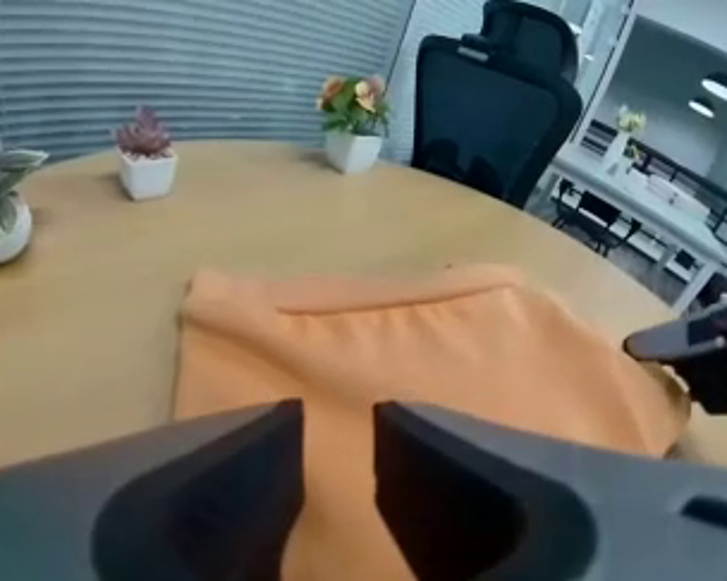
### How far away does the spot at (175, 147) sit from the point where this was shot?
44.4 centimetres

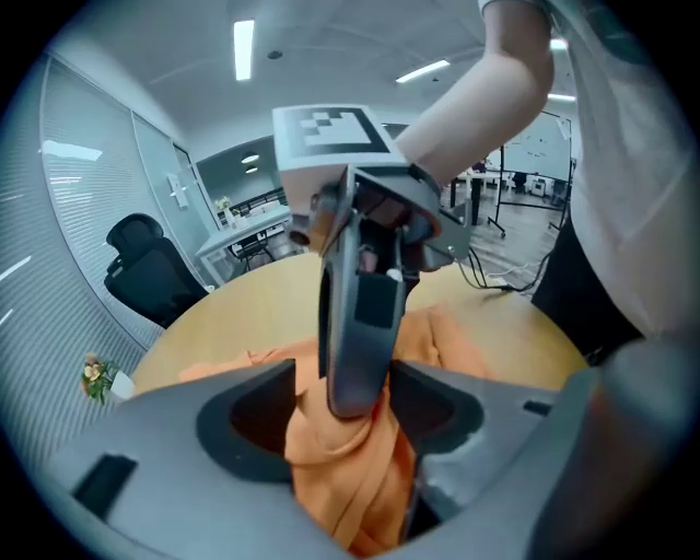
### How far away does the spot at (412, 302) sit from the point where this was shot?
25.9 centimetres

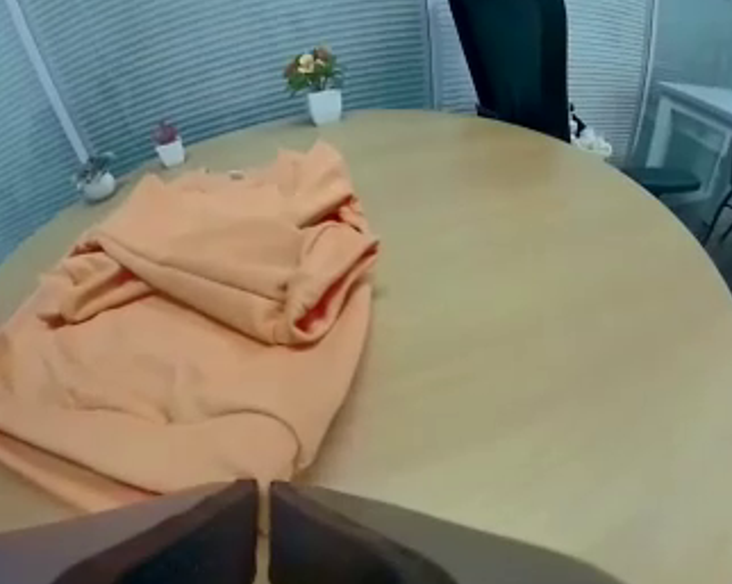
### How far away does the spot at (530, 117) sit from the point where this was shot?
77.9 centimetres

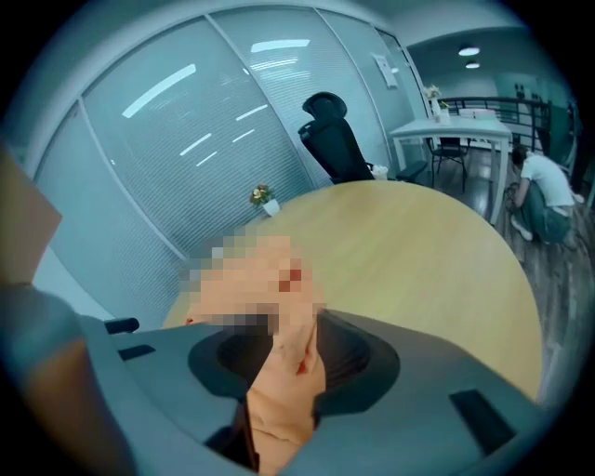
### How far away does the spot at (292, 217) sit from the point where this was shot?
53.0 centimetres

